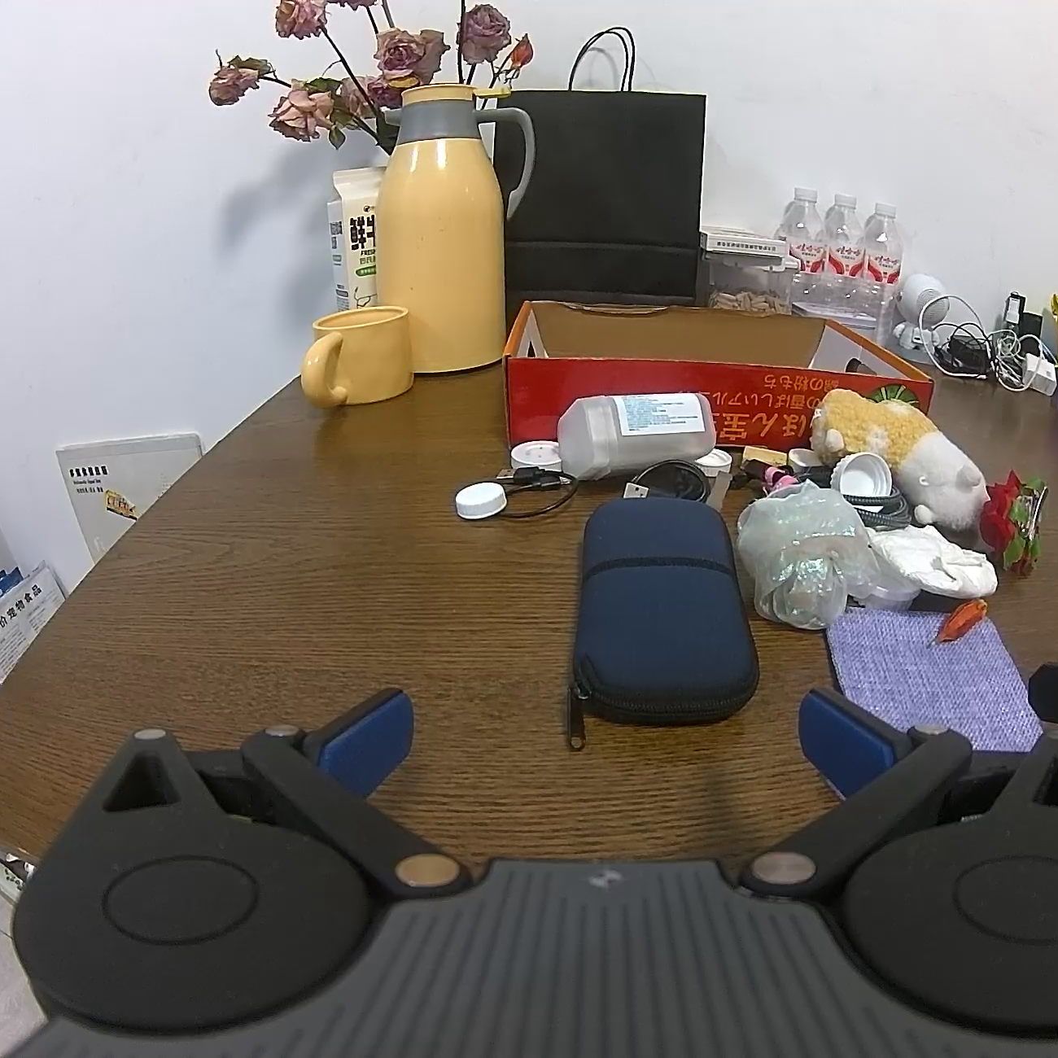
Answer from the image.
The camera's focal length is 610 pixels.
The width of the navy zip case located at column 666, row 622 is 7.1 cm.
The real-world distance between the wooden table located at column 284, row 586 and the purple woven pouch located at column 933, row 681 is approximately 32.3 cm.
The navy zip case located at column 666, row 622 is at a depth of 24.0 cm.
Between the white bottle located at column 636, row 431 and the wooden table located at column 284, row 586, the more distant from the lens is the white bottle.
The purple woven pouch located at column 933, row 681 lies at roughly 24.0 cm from the camera.
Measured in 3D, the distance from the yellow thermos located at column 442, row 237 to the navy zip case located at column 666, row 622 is 47.7 cm.
